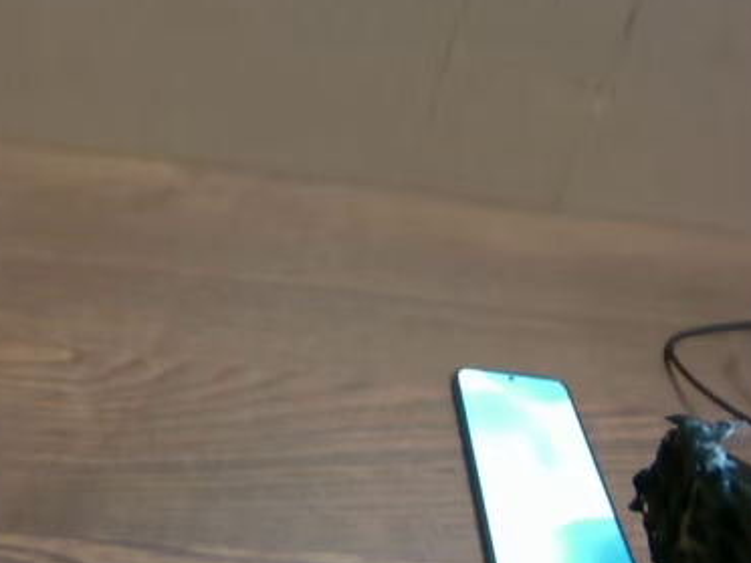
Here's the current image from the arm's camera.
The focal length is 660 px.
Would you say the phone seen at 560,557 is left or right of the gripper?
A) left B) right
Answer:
B)
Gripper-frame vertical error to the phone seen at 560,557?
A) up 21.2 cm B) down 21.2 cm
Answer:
B)
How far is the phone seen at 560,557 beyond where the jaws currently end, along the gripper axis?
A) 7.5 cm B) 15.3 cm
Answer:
B)
